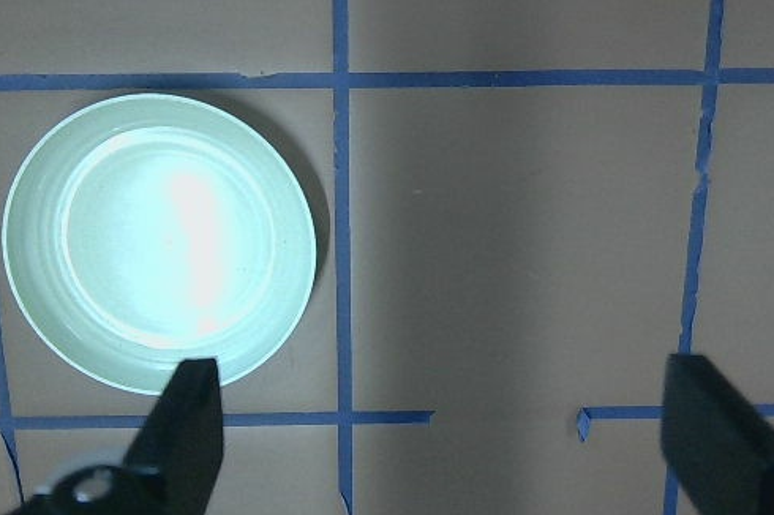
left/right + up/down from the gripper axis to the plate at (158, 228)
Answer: Move 0.169 m to the left and 0.050 m down.
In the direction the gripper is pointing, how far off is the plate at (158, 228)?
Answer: About 0.322 m, forward only.
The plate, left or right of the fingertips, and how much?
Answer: Around 0.169 m to the left.
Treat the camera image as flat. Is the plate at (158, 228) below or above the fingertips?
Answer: In the camera image, the plate at (158, 228) is above the fingertips.
